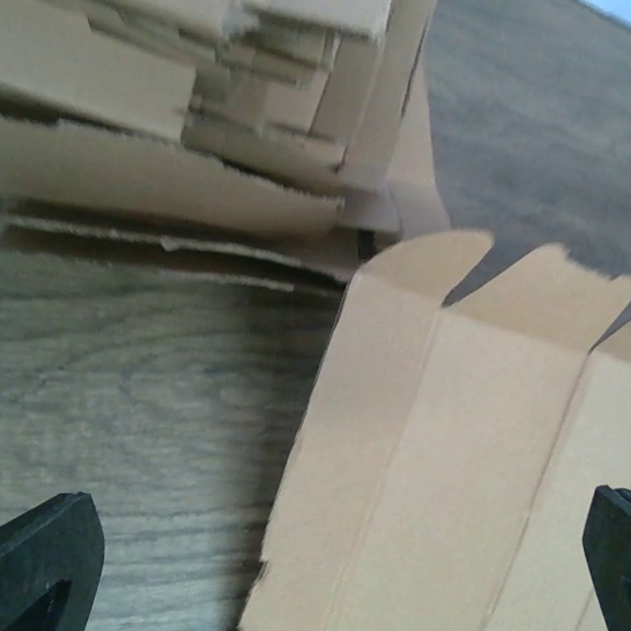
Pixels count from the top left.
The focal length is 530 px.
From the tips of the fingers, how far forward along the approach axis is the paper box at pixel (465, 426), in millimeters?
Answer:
Roughly 135 millimeters.
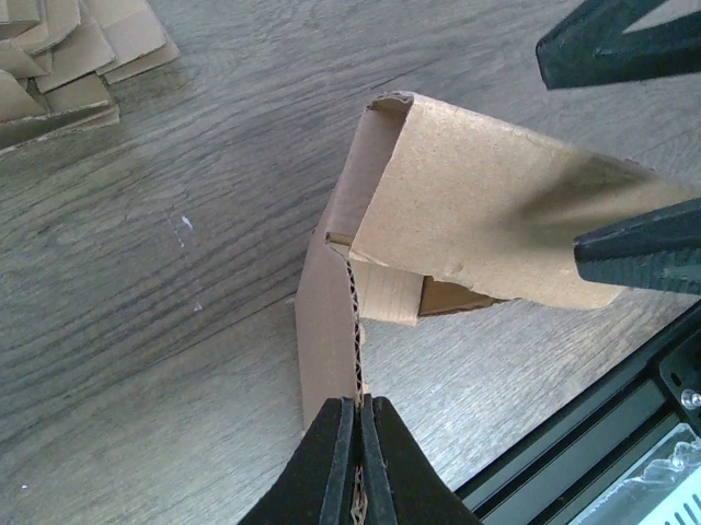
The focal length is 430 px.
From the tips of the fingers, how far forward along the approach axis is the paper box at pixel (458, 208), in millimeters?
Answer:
Roughly 37 millimeters.
